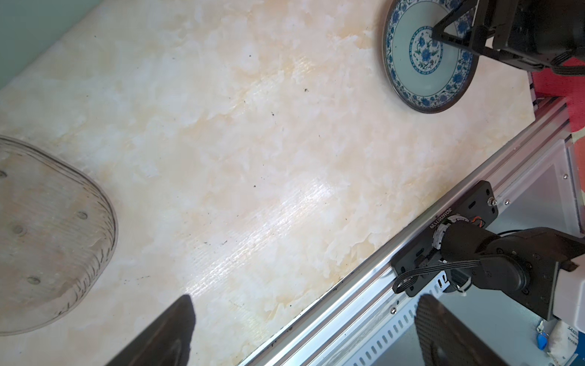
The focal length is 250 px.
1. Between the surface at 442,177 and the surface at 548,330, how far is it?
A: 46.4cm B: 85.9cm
A
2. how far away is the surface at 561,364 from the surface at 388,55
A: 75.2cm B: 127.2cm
A
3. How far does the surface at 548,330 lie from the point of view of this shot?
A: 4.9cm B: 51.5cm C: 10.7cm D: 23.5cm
B
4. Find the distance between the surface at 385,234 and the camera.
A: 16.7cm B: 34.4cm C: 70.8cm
B
